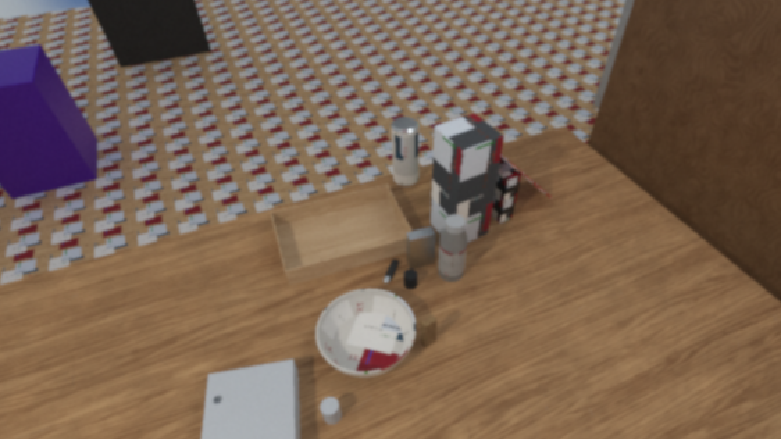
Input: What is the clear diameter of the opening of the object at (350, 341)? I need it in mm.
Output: 139
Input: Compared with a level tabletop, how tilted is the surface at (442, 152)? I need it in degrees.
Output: 90
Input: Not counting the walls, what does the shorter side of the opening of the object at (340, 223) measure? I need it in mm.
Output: 148
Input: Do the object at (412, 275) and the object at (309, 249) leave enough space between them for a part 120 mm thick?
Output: No.
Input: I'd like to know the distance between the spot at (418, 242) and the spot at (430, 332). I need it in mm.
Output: 157
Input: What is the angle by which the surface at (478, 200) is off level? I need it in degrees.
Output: 90
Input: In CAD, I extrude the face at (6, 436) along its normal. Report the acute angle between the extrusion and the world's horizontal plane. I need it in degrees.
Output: 90
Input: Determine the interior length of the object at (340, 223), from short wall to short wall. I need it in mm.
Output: 221
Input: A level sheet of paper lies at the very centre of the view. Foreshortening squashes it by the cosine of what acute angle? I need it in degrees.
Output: 46
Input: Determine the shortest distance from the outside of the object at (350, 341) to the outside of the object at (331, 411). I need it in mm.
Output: 37
